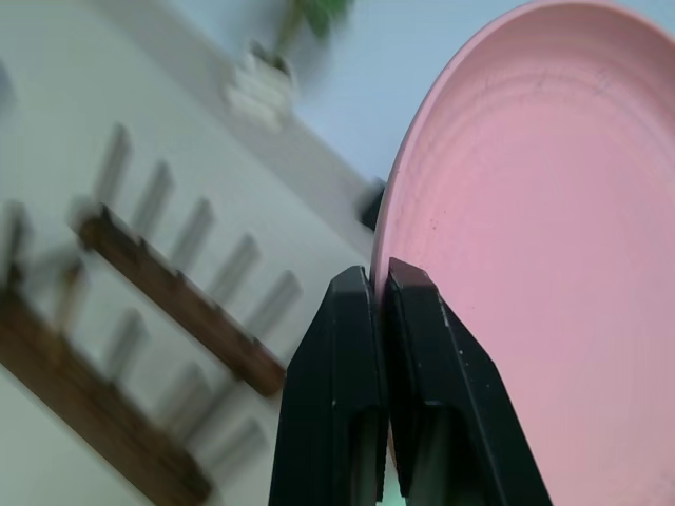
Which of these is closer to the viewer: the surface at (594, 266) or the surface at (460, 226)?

That's the surface at (460, 226).

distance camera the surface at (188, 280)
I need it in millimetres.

I'd estimate 357 millimeters.

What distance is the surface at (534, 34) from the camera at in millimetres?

Somewhere near 127 millimeters.

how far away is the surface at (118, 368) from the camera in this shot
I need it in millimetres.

276 millimeters.

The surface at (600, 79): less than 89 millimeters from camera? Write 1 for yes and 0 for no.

0

